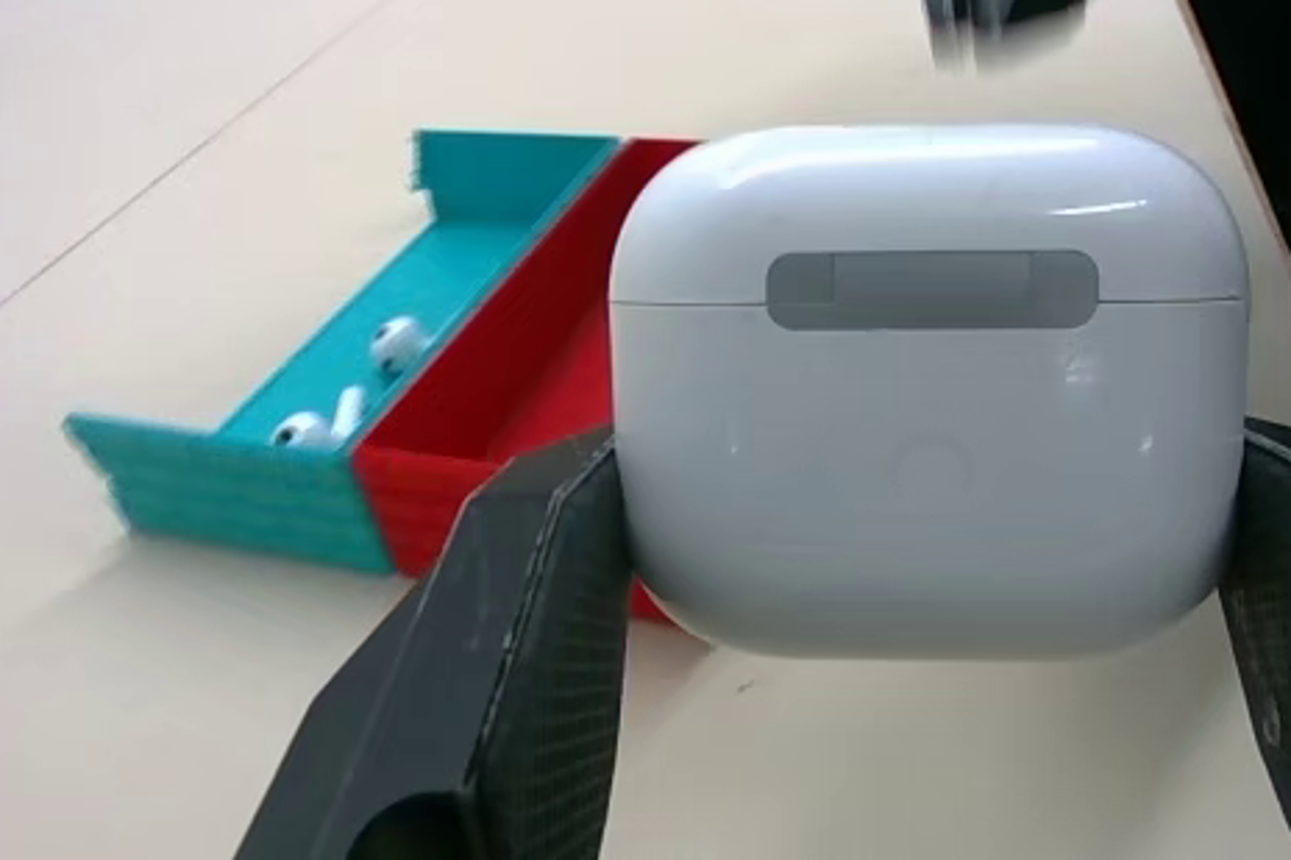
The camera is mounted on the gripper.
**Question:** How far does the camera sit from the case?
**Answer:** 0.086 m

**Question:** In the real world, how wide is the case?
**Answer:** 0.051 m

